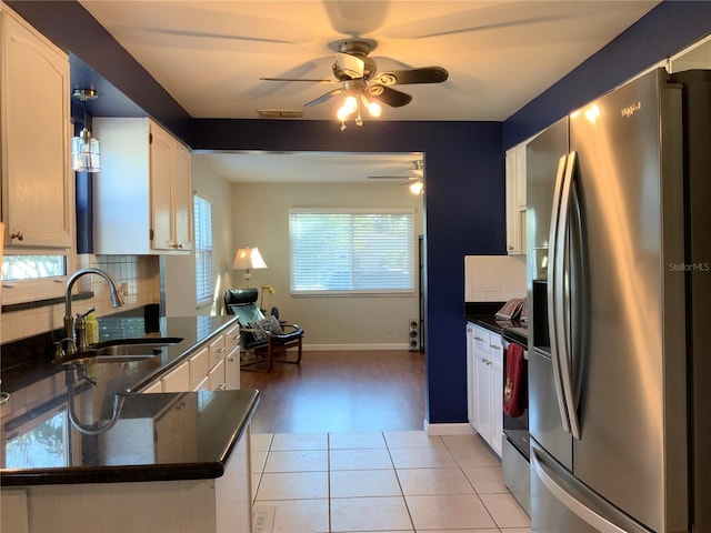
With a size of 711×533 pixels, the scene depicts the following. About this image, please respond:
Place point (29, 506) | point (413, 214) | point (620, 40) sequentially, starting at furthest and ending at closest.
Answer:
point (413, 214) > point (620, 40) > point (29, 506)

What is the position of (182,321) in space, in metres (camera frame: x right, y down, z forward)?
(-1.19, 0.38, 3.13)

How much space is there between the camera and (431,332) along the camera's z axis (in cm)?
347

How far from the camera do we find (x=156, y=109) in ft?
8.59

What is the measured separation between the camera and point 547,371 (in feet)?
5.61

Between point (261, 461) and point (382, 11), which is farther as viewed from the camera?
point (261, 461)

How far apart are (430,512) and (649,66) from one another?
2.35 metres

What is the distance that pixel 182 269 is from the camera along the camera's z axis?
399 cm

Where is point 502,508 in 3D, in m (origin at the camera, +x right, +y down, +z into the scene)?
(0.78, 1.28, 2.40)

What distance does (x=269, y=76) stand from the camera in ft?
8.52

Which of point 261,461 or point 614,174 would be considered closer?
point 614,174

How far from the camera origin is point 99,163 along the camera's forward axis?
2.24 meters

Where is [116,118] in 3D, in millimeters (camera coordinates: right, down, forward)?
(-1312, -813, 2496)

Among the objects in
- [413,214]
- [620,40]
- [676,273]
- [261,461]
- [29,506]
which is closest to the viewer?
[29,506]

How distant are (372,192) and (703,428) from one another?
590 centimetres

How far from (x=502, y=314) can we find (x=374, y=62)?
6.34 ft

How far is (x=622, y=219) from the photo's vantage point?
49.9 inches

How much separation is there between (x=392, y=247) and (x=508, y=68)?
4.45 meters

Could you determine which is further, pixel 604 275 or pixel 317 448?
pixel 317 448

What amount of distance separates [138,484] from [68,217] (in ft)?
3.80

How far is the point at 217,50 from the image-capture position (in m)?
2.26

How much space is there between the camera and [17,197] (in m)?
1.42

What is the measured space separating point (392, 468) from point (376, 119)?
2.42 meters
